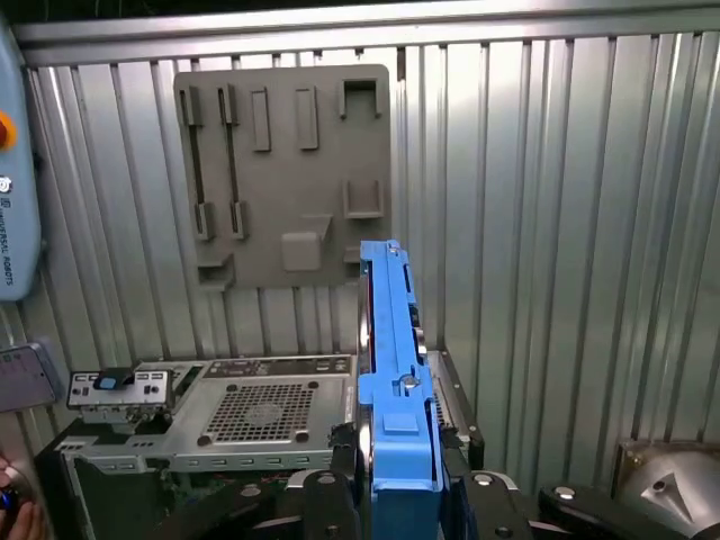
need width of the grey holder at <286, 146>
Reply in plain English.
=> In reality, the grey holder at <286, 146> is 205 millimeters wide.
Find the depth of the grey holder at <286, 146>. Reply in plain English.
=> Relative to the camera, the grey holder at <286, 146> sits at a depth of 438 millimeters.
